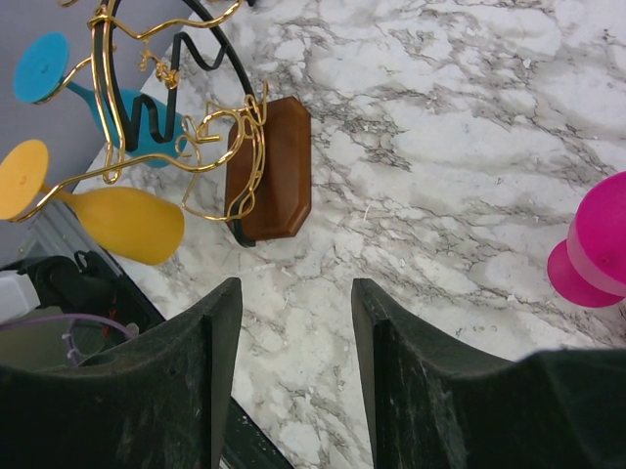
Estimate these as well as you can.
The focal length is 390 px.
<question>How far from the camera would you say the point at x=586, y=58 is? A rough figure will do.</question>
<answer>43 cm or so.</answer>
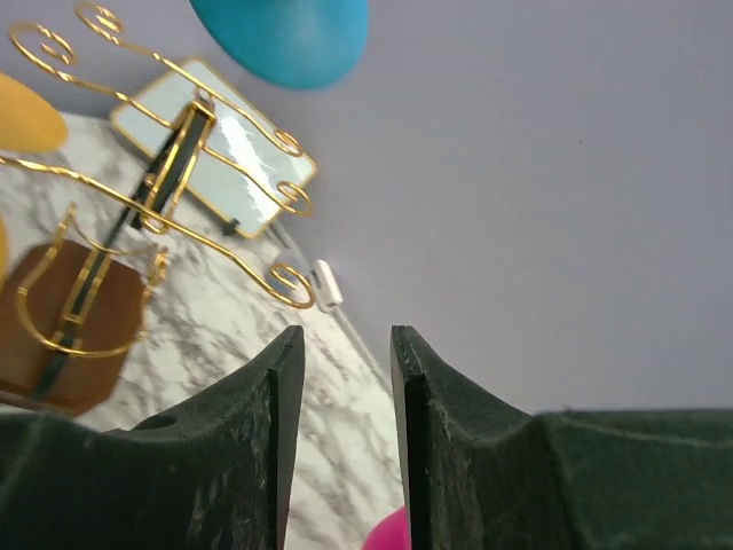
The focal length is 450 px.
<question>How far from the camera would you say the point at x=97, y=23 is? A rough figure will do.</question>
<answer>66 cm or so.</answer>
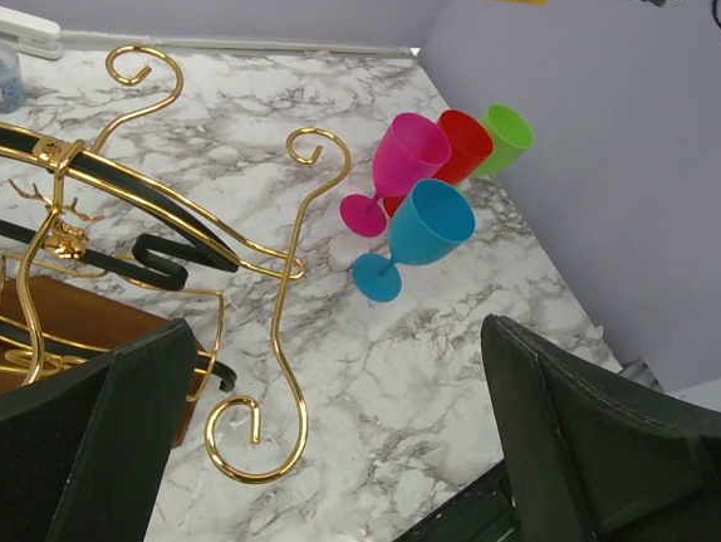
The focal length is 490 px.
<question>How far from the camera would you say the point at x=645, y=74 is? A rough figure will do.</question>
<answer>72 cm or so.</answer>
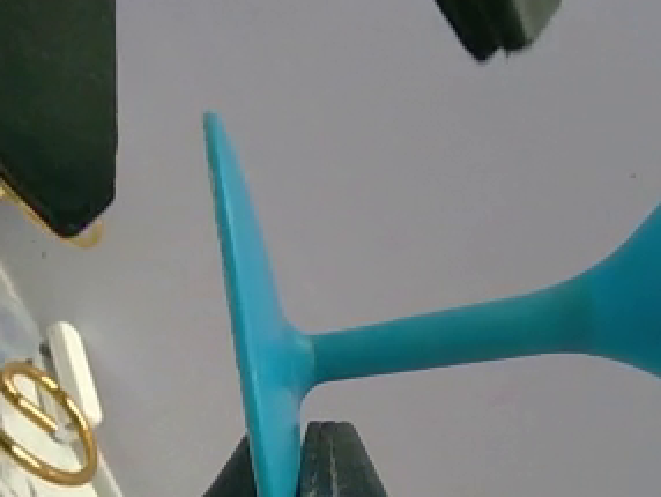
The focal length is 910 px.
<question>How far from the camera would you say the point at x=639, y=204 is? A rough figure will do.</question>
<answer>67 cm or so.</answer>
